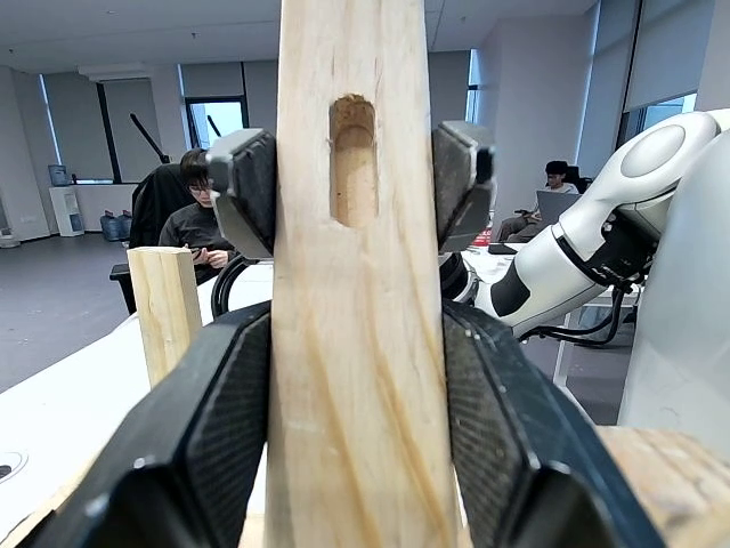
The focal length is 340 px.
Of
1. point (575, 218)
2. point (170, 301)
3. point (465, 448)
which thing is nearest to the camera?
point (465, 448)

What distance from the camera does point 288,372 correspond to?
3.09 inches

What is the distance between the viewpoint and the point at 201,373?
0.064 meters

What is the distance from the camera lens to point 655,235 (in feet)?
0.957

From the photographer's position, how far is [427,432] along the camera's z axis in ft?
0.246

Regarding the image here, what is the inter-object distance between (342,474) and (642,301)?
0.336 m

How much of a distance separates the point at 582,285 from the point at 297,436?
0.336 meters

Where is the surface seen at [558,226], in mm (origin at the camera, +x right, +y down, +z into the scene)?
(189, -63, 336)

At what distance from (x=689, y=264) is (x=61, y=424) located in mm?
653

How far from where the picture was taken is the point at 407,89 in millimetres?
90

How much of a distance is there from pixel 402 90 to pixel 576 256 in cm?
29.9

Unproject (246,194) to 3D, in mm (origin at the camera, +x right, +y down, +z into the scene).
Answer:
(-27, -23, 81)

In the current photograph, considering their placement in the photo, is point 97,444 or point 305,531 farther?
point 97,444

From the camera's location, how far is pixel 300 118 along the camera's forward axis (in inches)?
3.51

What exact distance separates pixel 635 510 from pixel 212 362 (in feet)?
0.235

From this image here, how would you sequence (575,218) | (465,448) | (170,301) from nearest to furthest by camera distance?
1. (465,448)
2. (170,301)
3. (575,218)

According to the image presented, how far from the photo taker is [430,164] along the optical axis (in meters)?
0.087

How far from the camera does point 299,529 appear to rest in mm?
73

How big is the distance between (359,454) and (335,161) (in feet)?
0.239

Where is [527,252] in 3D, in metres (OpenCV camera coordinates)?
(0.167, -0.039, 0.353)

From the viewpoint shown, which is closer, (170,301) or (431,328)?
(431,328)

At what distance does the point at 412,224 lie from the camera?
83 mm

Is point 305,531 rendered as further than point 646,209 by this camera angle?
No
